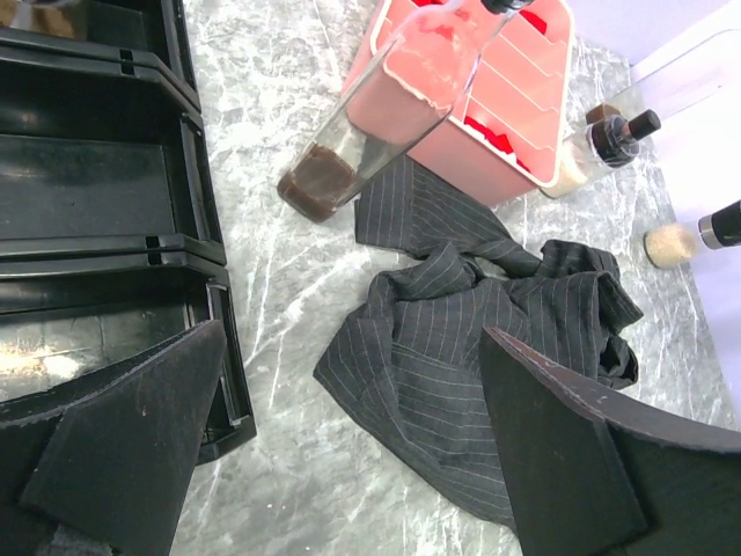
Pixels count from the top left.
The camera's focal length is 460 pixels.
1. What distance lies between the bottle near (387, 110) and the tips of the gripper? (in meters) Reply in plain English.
The gap between the jaw tips and the bottle near (387, 110) is about 0.169 m.
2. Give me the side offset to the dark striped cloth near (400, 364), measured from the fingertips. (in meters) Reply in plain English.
Centering the tool tip on the dark striped cloth calls for a sideways translation of 0.029 m right.
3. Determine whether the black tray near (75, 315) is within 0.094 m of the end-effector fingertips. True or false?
False.
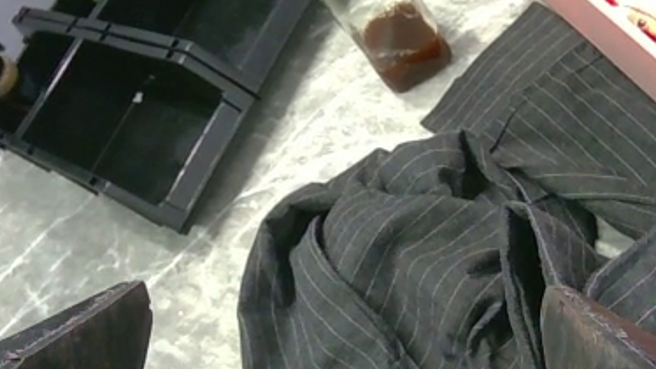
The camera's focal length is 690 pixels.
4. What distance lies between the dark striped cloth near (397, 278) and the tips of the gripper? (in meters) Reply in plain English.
The gap between the jaw tips and the dark striped cloth is about 0.251 m.
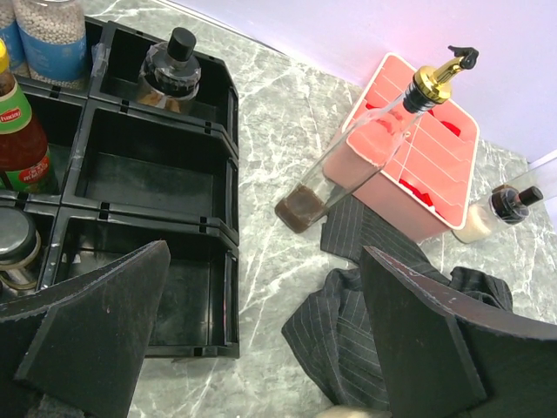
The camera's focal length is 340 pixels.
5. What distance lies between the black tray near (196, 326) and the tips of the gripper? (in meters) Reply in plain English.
The gap between the jaw tips and the black tray near (196, 326) is about 0.255 m.
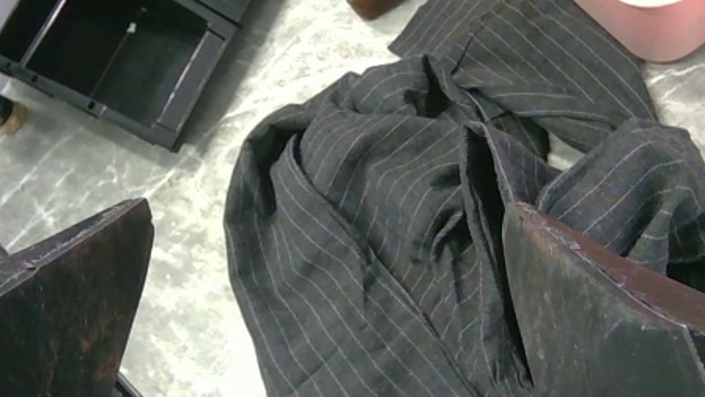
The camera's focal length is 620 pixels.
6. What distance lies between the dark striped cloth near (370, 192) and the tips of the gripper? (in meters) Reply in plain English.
The gap between the jaw tips and the dark striped cloth is about 0.240 m.
